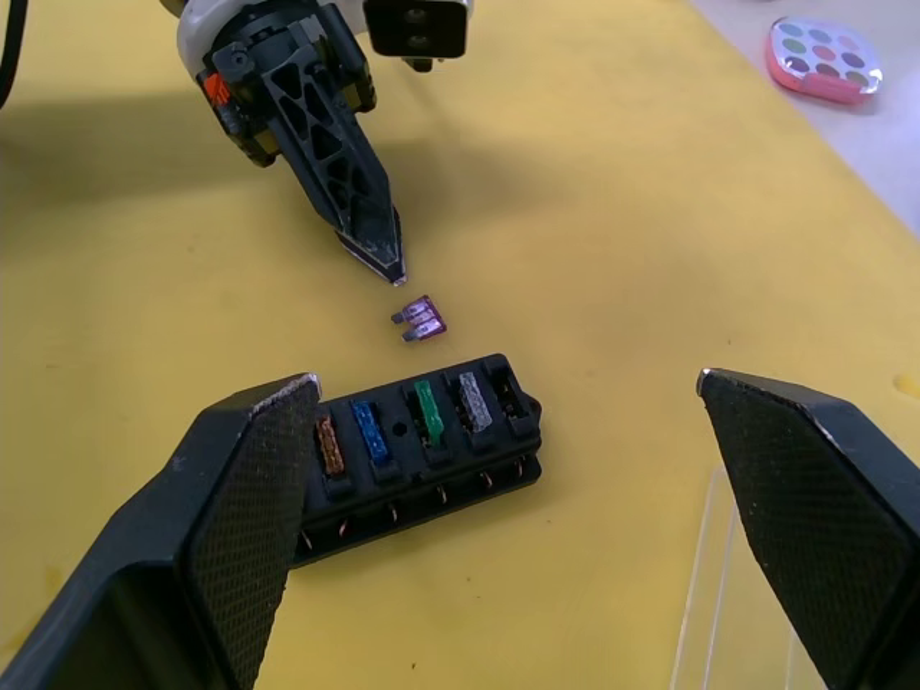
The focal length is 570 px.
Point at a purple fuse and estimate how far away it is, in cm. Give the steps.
Position in the image: (420, 315)
Endpoints: (408, 305), (428, 338)
Size in the image = √((428 - 408)² + (338 - 305)²) = 39 px
Actual size ≈ 1.5 cm
Depth = focal length · actual size / size in the image = 570 · 1.5 / 39 = 21.9 cm
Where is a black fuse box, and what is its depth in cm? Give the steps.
Position in the image: (391, 470)
Endpoints: (382, 386), (429, 519)
Size in the image = √((429 - 382)² + (519 - 386)²) = 141 px
Actual size ≈ 4.6 cm
Depth = focal length · actual size / size in the image = 570 · 4.6 / 141 = 18.6 cm
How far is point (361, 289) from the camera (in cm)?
24.1
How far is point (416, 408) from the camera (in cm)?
18.8
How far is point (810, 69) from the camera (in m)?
0.416
